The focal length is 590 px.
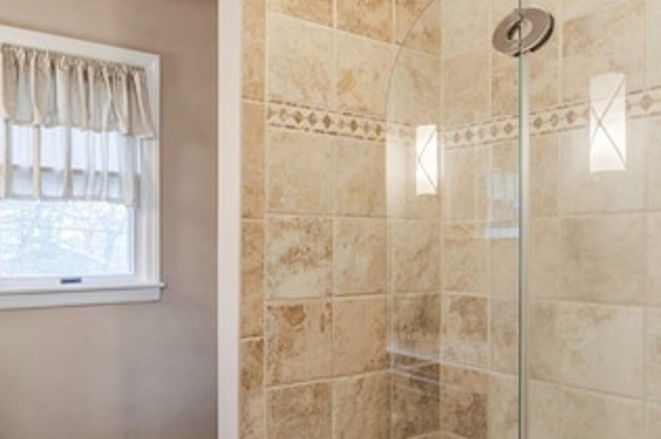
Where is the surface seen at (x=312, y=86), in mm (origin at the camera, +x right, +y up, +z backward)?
(-57, 406, -1880)

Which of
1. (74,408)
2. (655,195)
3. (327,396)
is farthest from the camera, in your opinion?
(74,408)

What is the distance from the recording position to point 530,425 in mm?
1774

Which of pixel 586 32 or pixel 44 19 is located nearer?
pixel 586 32

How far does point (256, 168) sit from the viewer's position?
175 centimetres

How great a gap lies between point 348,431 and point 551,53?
131 centimetres

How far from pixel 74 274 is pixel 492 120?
72.7 inches

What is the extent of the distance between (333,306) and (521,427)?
27.3 inches

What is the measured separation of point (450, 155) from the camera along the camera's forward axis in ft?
6.41

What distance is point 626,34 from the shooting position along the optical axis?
165 cm

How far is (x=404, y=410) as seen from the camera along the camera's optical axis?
201 cm

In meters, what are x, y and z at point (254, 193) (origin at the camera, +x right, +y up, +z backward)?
(-0.23, 0.07, -1.74)

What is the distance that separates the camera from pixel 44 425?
2.38 meters

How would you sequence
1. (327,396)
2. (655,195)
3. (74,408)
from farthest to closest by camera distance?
(74,408) → (327,396) → (655,195)

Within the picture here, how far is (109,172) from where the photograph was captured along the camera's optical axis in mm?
2636

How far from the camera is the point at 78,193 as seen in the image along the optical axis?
2.55m

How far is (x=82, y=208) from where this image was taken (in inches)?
103

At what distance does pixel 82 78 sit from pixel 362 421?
1834mm

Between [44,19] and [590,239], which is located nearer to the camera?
[590,239]

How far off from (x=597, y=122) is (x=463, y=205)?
46 cm

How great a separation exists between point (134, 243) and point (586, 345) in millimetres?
1958

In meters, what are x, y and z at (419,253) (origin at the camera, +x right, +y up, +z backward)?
(0.30, -0.12, -1.99)

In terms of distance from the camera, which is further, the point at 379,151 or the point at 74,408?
the point at 74,408
